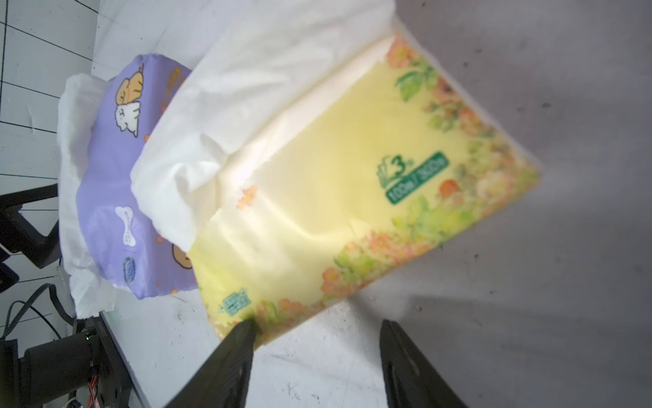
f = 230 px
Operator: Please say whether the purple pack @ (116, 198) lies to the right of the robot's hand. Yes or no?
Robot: No
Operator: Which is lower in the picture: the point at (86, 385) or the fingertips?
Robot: The point at (86, 385)
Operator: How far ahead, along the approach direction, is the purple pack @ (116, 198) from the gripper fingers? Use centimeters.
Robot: 5.4 centimeters
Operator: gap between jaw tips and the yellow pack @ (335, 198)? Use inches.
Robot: 2.2 inches
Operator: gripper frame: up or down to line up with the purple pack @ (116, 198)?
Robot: Up
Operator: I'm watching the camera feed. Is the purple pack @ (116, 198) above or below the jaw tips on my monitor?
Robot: Above
